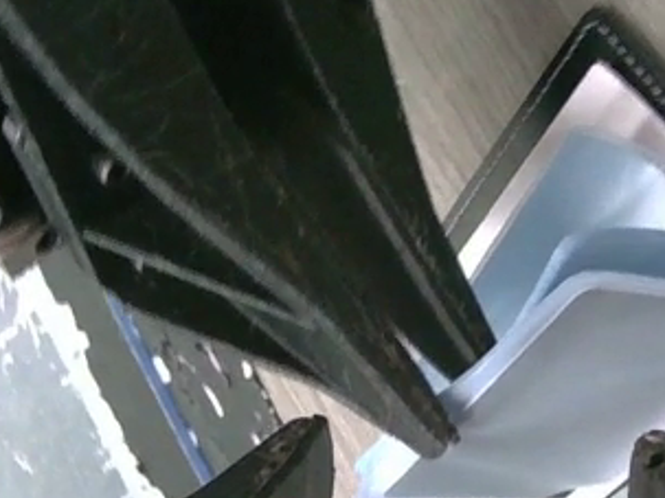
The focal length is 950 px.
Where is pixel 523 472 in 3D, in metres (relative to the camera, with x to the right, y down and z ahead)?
(0.041, 0.047, 0.194)

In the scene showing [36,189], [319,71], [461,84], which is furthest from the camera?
[461,84]

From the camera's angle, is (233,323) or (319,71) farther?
(233,323)

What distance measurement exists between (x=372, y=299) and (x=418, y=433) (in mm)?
28

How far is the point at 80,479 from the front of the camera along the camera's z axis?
0.46 m

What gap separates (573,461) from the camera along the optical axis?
19.4cm

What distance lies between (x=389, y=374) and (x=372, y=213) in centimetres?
3.0

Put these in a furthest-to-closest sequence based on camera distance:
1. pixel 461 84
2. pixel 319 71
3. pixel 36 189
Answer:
pixel 461 84
pixel 36 189
pixel 319 71

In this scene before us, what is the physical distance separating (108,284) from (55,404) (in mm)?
288

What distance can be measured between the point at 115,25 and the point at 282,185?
3.7cm

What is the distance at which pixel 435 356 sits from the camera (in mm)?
187

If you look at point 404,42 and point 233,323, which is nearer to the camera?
point 233,323

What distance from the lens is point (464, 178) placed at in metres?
0.24

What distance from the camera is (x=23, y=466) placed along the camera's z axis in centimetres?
51.6

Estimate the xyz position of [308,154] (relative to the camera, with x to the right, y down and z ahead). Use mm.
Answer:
(-3, -17, 182)

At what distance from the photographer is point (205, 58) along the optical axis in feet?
0.60

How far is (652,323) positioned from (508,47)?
0.09 meters

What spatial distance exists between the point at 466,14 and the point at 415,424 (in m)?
0.11

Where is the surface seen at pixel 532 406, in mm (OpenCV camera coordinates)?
(39, 31, 179)

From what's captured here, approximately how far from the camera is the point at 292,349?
0.19 metres

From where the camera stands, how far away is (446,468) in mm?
191

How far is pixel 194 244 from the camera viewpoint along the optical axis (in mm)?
181
